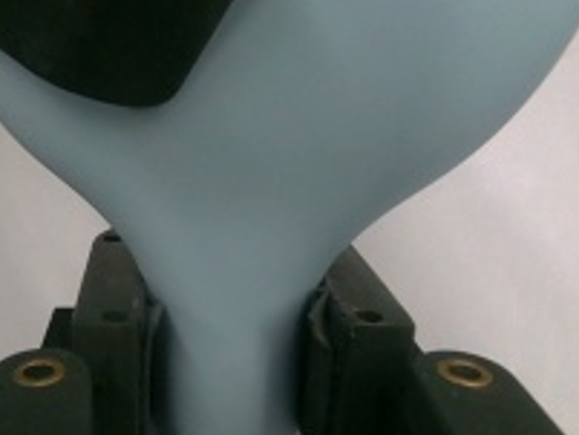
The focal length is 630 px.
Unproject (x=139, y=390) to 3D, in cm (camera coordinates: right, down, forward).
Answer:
(-1.9, 2.2, 7.5)

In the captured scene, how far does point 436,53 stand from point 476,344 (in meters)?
0.132

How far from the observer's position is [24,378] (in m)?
0.065

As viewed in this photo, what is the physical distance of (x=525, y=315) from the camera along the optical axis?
19.5 centimetres

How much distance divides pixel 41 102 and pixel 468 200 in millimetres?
170

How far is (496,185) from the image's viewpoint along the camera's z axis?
218 millimetres

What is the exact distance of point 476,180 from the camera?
21.8 centimetres

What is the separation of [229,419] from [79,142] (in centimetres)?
4.2

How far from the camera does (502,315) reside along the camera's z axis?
19.3 centimetres

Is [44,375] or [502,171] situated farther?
[502,171]

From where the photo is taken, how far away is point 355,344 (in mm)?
76

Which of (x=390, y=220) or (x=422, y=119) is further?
(x=390, y=220)

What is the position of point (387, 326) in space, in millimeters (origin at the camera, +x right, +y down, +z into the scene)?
(11, 13, 77)

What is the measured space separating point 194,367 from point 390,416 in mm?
25

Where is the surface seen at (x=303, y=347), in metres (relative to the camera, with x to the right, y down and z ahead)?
(0.002, 0.018, 0.087)

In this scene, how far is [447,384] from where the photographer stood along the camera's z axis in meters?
0.073

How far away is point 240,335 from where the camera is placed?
8.1cm

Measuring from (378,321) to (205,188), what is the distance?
0.027 meters

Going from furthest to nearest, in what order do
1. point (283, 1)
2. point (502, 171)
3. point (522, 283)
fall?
point (502, 171), point (522, 283), point (283, 1)

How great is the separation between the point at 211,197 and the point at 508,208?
6.33 inches

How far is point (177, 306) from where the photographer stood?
0.262 ft

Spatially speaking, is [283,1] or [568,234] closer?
[283,1]

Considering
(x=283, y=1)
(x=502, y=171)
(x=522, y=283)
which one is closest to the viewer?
(x=283, y=1)
